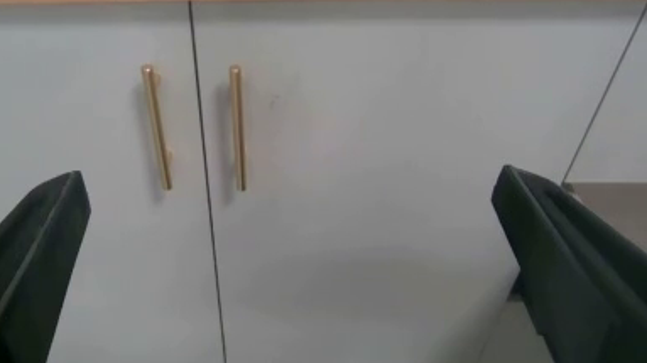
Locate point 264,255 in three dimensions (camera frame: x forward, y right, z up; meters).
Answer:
(0.711, -0.080, -0.097)

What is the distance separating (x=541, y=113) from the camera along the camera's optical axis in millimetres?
604

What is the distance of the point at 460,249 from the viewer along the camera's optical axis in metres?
0.730

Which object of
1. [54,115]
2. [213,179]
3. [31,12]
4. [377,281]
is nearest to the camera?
[31,12]

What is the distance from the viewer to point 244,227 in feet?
2.207

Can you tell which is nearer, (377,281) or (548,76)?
(548,76)

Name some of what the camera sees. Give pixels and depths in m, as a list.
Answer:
- cabinet doors (392,205): 0.670 m

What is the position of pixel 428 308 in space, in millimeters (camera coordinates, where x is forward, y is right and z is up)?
(812, 147, -183)

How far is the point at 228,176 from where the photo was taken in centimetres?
61.8

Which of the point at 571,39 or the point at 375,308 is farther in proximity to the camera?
the point at 375,308

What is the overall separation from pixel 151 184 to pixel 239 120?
154 mm

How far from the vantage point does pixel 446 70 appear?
0.556 m

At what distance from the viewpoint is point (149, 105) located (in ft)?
1.683

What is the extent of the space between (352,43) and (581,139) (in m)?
0.284

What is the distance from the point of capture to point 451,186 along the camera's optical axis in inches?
25.88

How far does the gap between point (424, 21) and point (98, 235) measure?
0.450 m

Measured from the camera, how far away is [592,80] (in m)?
0.583

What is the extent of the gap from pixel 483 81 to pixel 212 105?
270 mm
